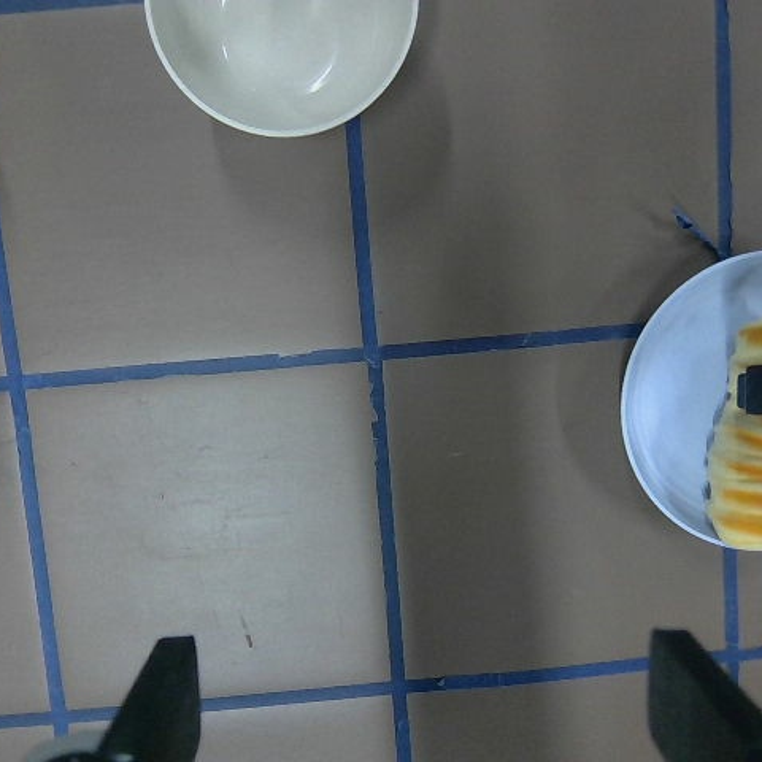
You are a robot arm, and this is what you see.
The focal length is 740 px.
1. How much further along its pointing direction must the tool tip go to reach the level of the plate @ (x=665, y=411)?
347 mm
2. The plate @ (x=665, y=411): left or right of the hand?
Right
